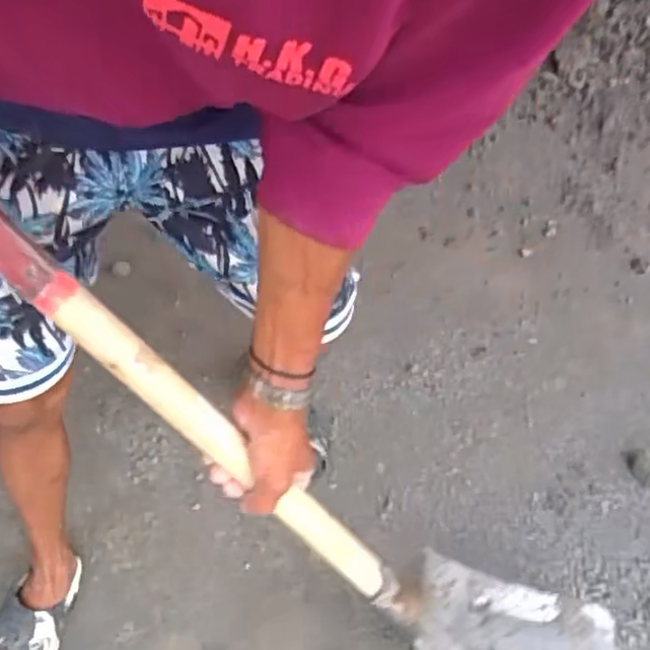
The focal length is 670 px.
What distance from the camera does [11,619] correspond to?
0.867m

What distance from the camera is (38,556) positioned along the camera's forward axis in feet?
2.836

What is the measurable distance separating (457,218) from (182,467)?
77.0 centimetres

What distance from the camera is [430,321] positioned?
4.430 feet

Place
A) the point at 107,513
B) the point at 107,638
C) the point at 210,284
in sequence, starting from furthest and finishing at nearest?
the point at 210,284 > the point at 107,513 > the point at 107,638

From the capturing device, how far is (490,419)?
124.5cm

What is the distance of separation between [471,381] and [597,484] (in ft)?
0.887

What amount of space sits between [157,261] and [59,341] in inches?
29.18

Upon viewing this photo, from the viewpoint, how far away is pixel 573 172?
5.280 feet

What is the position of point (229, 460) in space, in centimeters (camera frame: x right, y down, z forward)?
(-8.3, 11.8, 56.9)

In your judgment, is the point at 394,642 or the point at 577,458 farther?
the point at 577,458

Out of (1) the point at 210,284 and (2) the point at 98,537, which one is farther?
(1) the point at 210,284

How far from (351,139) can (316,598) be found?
816 millimetres

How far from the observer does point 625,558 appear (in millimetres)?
1141

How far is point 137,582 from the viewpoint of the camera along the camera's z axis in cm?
101.7

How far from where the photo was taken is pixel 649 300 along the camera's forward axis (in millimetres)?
1438

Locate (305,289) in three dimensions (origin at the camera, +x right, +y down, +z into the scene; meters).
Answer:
(-0.017, -0.021, 0.491)

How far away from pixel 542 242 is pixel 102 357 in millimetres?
1158

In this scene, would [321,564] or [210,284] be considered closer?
[321,564]

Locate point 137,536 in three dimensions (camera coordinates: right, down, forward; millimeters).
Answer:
(-315, 355, 1059)

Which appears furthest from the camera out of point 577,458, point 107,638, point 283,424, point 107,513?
point 577,458

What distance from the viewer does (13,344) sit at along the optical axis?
61.5 cm

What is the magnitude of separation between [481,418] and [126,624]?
707 mm
